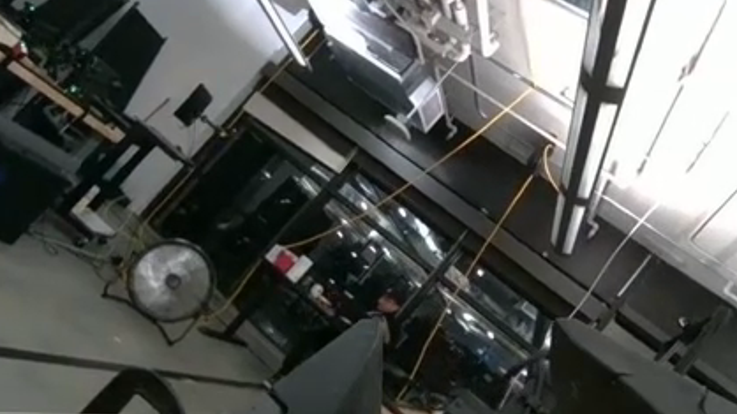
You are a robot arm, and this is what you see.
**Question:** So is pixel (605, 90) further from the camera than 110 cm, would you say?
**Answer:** yes

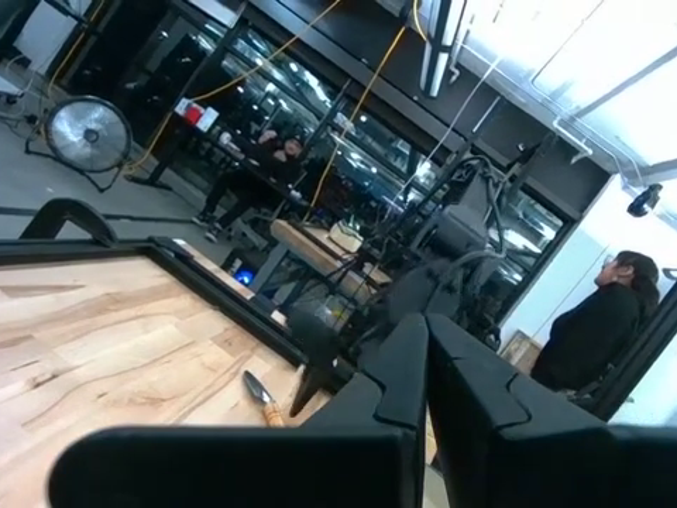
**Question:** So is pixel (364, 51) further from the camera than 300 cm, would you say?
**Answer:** yes

